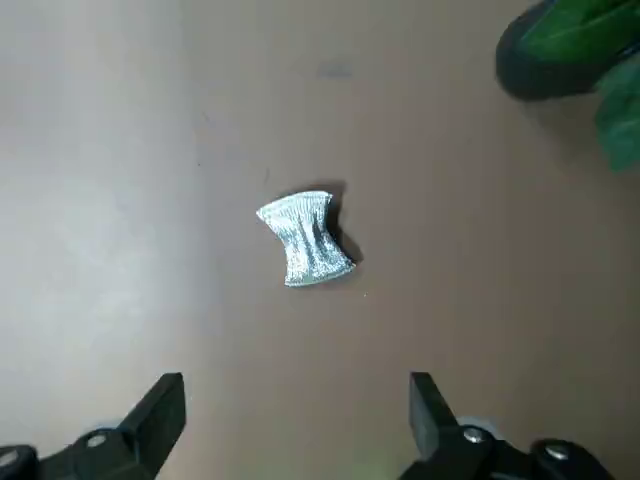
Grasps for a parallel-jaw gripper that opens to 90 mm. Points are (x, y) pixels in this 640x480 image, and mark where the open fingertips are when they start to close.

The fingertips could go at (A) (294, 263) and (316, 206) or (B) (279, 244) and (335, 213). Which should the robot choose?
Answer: B

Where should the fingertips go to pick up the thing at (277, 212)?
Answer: [[277, 246], [339, 229]]

